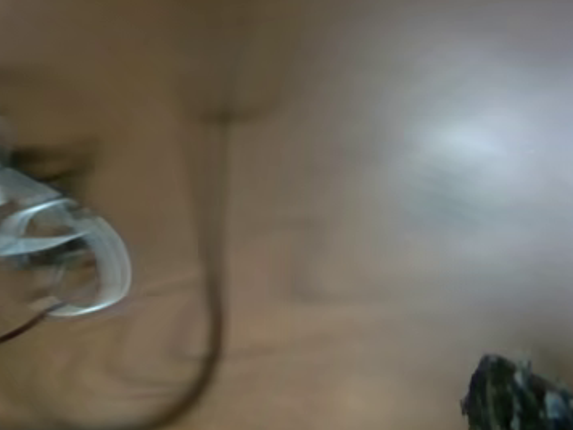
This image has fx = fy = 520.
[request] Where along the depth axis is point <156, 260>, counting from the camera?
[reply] ~30.6cm
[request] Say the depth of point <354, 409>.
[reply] ~34.4cm
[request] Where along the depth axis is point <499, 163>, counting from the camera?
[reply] ~20.4cm
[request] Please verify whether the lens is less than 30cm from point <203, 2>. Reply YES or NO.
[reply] YES
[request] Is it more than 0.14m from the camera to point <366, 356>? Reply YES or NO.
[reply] YES
